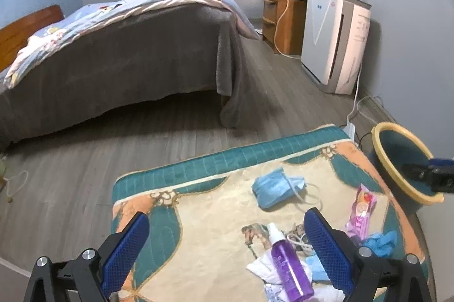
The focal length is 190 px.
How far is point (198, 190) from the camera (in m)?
0.319
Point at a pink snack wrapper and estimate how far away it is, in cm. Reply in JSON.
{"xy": [361, 212], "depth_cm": 25.5}
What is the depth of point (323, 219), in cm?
9.1
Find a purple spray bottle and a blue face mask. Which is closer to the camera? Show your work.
Purple spray bottle: at (287, 262), depth ≈ 21.2 cm
Blue face mask: at (274, 189), depth ≈ 29.3 cm
Compare the depths: 21.2 < 29.3
Closer to the camera: purple spray bottle
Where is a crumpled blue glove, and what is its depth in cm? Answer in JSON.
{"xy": [381, 241], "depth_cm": 20.6}
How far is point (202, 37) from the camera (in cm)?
56.1
